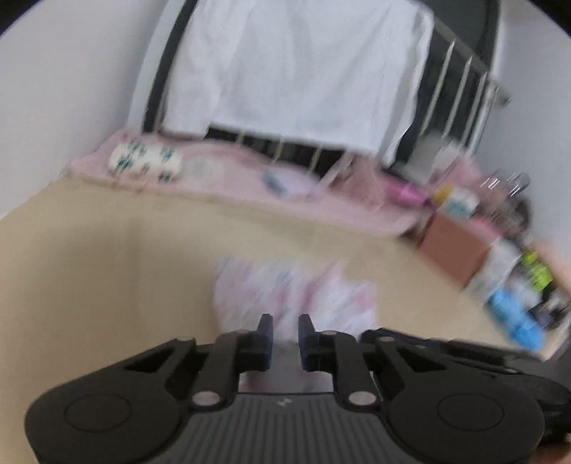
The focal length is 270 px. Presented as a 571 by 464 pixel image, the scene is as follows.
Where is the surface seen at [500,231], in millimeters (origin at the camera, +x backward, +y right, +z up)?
(-501, 542, 64)

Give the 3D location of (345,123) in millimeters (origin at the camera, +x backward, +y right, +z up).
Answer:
(-704, 179, 397)

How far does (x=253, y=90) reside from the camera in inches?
24.85

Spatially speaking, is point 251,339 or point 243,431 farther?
point 251,339

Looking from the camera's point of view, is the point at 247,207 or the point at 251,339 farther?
the point at 247,207

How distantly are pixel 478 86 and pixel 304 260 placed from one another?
124.3cm

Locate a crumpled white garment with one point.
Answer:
(296, 296)

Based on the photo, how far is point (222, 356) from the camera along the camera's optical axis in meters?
0.083

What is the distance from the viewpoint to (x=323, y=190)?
0.757 metres

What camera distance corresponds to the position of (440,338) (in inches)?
12.16

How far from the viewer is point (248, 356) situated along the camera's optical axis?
0.097 m

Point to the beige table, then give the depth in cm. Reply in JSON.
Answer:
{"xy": [107, 257], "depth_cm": 24.1}

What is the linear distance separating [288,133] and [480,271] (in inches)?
24.83

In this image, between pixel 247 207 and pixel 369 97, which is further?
pixel 369 97

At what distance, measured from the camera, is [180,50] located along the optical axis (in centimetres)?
50.5

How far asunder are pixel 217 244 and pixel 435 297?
383mm

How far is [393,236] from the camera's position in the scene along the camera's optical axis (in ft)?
2.220

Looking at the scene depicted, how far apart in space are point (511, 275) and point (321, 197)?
57.7 centimetres

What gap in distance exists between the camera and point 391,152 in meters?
0.792
